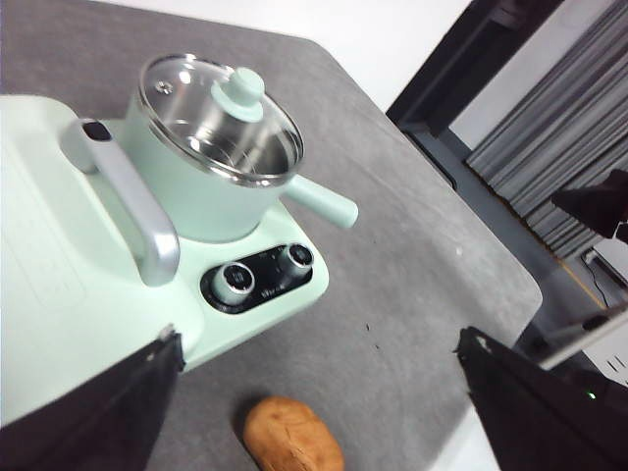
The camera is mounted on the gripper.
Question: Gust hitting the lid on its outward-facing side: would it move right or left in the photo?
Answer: right

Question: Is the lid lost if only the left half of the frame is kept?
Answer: no

